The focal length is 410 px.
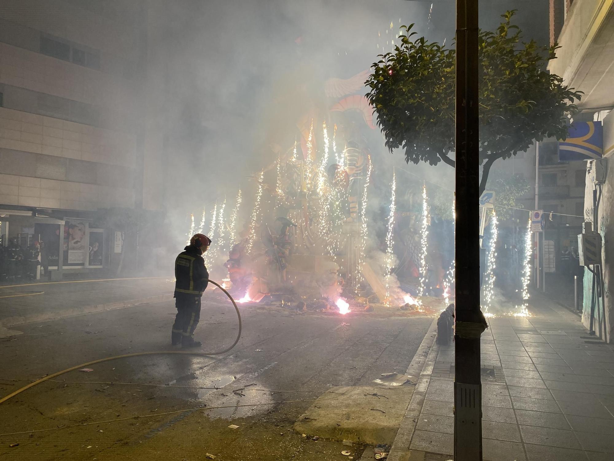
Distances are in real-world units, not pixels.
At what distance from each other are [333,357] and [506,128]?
428 centimetres

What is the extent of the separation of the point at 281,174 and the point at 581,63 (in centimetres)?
1539

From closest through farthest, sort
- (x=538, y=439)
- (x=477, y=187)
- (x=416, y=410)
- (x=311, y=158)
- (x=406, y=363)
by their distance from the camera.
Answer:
(x=477, y=187), (x=538, y=439), (x=416, y=410), (x=406, y=363), (x=311, y=158)

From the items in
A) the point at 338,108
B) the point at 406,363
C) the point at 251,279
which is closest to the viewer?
the point at 406,363

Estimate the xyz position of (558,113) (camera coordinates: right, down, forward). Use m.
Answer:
(2.77, -1.29, 4.50)

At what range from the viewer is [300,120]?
23.2 metres

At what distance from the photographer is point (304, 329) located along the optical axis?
926cm

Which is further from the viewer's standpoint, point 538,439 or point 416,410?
point 416,410

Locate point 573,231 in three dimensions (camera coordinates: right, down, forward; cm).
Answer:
(1973, 6, 3025)

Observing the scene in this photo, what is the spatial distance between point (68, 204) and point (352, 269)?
17836 mm

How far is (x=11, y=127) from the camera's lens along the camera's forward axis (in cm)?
2136

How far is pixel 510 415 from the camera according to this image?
3979mm

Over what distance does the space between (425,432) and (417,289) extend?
13.8 meters

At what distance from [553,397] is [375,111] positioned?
377 centimetres

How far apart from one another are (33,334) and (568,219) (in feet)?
112

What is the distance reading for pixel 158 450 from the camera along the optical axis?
11.2 ft

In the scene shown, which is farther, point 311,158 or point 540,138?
point 311,158

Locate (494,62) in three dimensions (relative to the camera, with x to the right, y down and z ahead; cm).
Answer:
(199, -178, 433)

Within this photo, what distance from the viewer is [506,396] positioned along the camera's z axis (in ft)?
14.9

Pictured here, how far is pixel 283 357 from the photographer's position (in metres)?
6.64

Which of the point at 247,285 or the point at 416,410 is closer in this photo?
the point at 416,410

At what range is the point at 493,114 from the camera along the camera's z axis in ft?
14.3

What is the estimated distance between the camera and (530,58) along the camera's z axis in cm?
438
